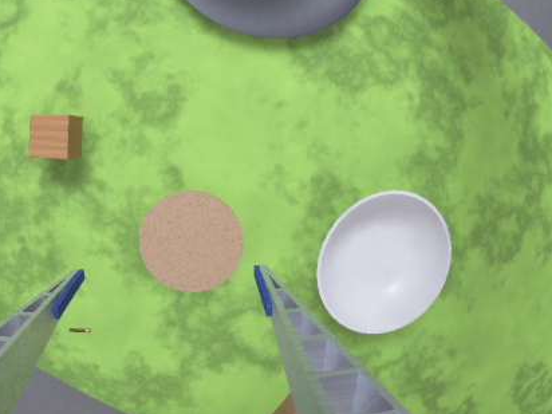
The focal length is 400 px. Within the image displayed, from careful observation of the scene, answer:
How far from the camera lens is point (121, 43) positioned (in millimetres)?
328

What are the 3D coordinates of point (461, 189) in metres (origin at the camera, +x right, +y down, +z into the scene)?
(0.204, -0.017, 0.404)

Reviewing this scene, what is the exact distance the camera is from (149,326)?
37.7 centimetres

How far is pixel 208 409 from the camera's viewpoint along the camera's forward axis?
40.4 centimetres

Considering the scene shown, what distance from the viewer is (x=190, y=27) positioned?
33.5cm

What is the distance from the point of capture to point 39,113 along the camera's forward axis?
0.326m

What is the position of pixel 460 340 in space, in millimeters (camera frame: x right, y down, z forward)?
(230, 165, 440)

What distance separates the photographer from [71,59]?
0.322 m

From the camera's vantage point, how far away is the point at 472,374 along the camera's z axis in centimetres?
45.4

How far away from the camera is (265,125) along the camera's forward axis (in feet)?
1.186
